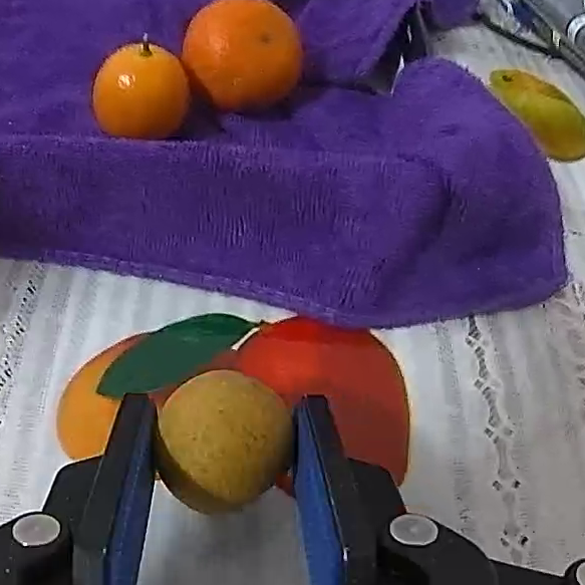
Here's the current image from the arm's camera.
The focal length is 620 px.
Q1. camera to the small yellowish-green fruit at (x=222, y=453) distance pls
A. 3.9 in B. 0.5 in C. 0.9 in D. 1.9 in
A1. A.

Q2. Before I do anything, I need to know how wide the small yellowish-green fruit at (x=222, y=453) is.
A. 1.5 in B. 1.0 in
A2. B.

